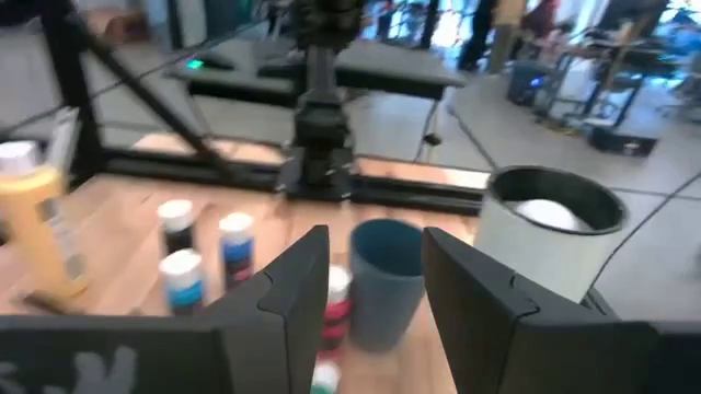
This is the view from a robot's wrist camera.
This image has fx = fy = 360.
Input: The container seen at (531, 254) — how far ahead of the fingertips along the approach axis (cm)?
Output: 14.7 cm
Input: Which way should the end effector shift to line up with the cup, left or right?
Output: right
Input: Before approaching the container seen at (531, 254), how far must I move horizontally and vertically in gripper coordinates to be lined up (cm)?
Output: 13.3 cm right / 8.2 cm down
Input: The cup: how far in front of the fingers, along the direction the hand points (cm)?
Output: 15.3 cm
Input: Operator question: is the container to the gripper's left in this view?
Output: no
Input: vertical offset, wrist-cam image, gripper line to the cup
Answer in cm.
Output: 10.7 cm down
